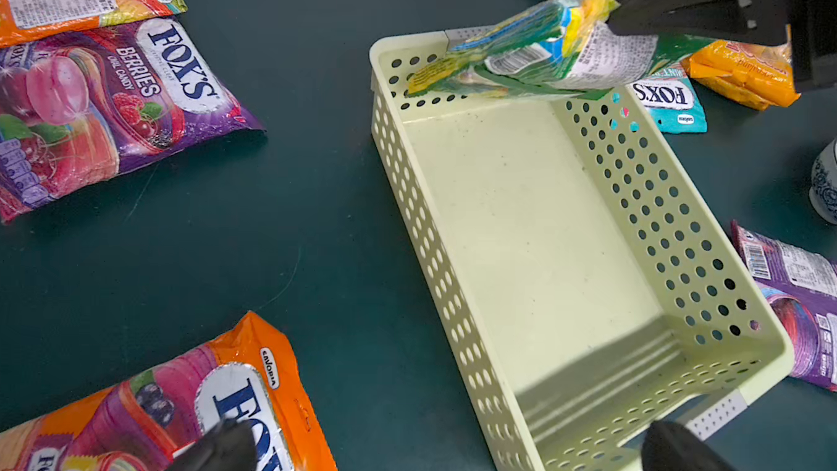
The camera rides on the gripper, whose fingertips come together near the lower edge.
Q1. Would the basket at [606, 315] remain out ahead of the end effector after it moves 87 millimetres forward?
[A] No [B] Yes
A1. B

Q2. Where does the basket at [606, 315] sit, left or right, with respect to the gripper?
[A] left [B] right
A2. B

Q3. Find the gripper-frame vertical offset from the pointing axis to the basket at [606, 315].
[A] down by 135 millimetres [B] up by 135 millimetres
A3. A

